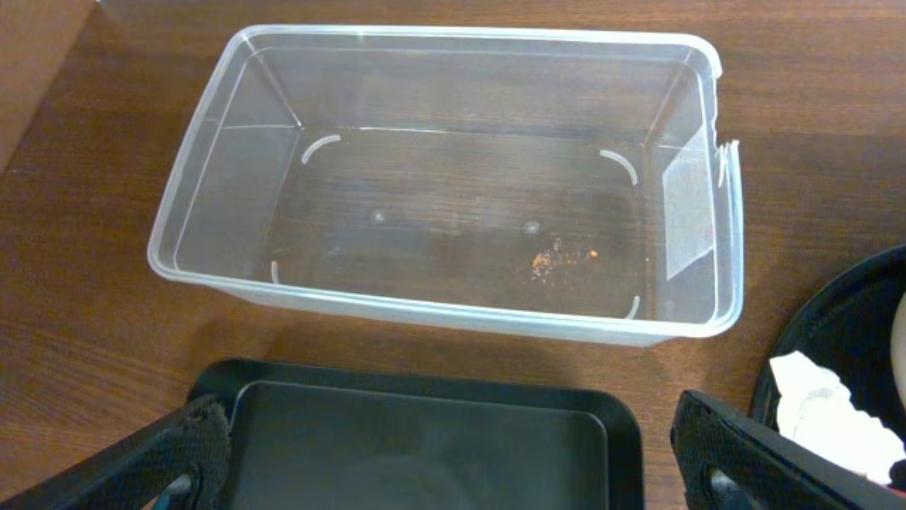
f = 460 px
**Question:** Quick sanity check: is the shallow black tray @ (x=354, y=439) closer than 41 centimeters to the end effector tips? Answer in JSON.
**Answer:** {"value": true}

